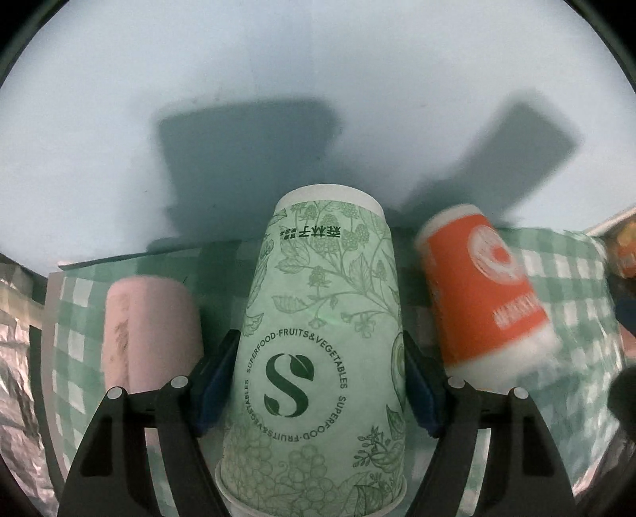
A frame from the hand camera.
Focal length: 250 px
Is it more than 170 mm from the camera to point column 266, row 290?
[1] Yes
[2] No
2
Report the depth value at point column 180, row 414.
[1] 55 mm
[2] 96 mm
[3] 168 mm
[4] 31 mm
1
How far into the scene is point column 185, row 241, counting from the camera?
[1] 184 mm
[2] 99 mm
1
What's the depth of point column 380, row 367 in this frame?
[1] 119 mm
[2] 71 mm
2
